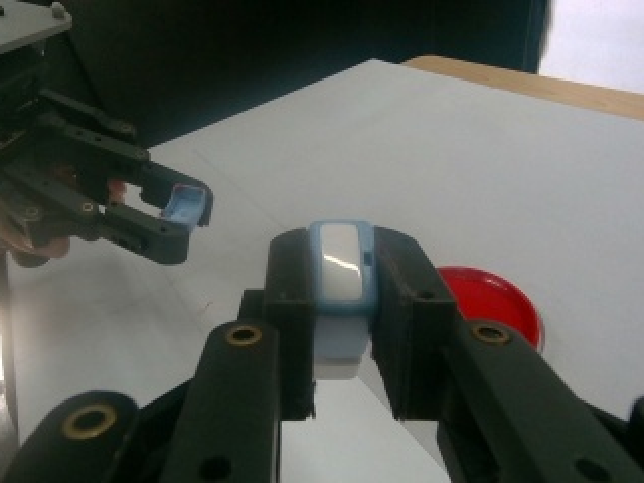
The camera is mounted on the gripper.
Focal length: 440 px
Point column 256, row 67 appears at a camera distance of 122 cm.
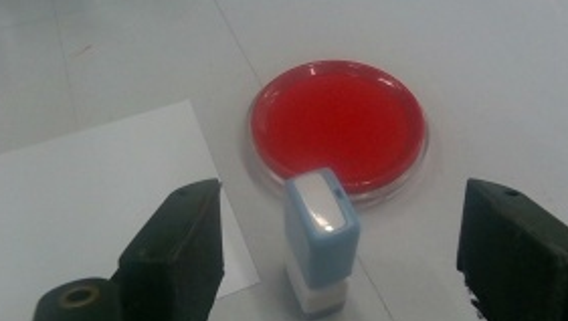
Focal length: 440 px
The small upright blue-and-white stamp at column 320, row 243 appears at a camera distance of 11 cm.
